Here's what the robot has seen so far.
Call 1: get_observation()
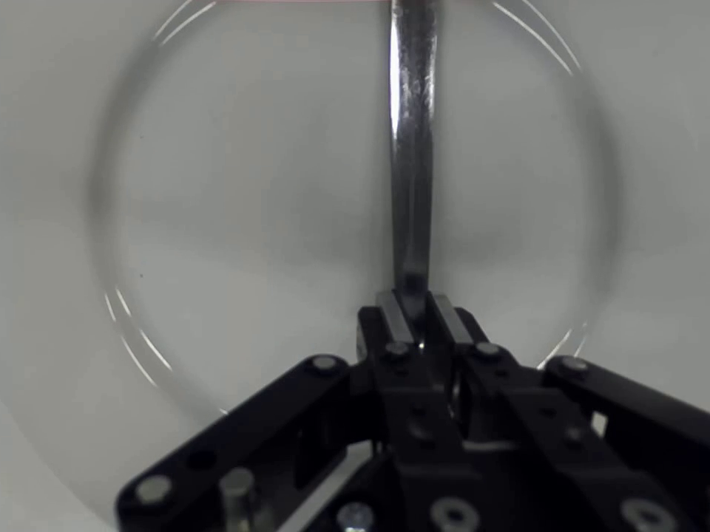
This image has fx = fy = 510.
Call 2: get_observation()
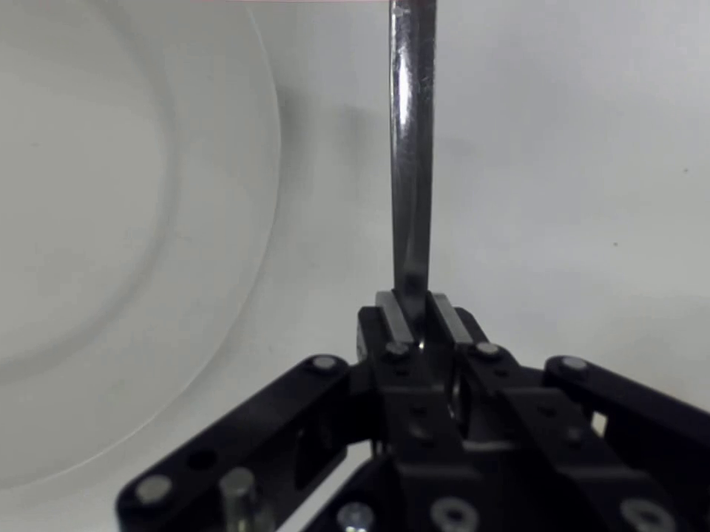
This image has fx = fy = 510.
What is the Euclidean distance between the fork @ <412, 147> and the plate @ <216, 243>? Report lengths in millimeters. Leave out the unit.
91

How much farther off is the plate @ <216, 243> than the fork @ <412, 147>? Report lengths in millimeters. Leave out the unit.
45

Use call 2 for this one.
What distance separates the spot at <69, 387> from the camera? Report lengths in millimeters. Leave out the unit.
193

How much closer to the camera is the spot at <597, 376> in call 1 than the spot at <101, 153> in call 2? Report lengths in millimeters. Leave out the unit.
72

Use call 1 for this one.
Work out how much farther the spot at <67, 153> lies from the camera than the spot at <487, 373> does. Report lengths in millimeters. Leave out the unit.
51

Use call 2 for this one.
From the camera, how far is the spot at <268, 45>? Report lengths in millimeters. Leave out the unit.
211

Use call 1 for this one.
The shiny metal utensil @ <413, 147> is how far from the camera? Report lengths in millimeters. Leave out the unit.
171

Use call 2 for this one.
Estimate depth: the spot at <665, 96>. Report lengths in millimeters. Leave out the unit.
231

